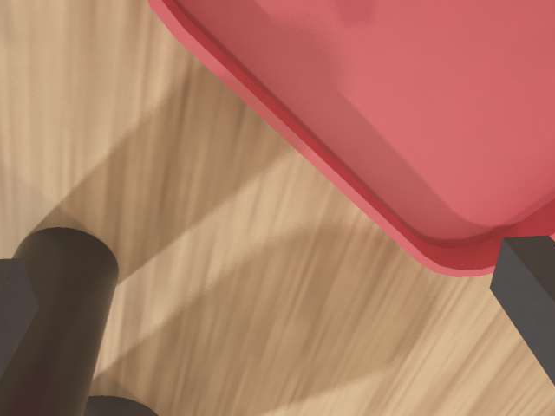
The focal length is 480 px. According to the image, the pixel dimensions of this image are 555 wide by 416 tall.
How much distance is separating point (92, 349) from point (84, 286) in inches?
0.76

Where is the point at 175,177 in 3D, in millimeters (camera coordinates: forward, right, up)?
(151, -32, 10)

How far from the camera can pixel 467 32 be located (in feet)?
0.439

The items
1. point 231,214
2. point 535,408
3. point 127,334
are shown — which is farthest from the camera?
point 535,408

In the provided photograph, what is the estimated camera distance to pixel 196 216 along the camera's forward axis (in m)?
0.160

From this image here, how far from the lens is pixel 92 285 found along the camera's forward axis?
144mm

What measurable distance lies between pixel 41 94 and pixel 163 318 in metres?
0.093

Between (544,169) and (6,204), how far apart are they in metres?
0.174

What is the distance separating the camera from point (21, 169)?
144mm

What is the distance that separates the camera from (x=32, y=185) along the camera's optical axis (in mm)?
147

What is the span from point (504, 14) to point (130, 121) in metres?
0.107

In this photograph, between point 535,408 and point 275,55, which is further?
point 535,408

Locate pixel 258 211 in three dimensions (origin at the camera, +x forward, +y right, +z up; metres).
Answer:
(0.162, -0.006, -0.001)

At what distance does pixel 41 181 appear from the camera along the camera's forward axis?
0.482 feet

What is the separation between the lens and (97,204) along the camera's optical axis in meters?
0.154

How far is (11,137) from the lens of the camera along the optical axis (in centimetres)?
13.8

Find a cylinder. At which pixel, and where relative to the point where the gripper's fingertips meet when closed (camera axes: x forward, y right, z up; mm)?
[59,325], offset (43, -55, -20)

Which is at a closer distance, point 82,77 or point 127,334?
point 82,77
